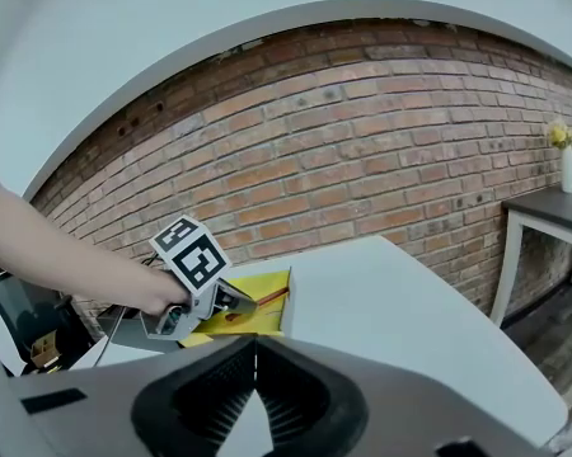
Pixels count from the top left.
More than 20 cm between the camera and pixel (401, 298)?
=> yes
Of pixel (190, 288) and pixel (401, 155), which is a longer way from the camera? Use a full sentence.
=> Checking pixel (190, 288) against pixel (401, 155), the farther from the camera turns out to be pixel (401, 155).
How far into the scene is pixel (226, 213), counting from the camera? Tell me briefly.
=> The camera depth at pixel (226, 213) is 59.9 cm.
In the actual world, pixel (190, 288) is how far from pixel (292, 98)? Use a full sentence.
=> A string stretched from pixel (190, 288) to pixel (292, 98) would measure 56.4 cm.
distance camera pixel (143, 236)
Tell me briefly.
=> In camera coordinates, pixel (143, 236) has a depth of 62.8 cm.
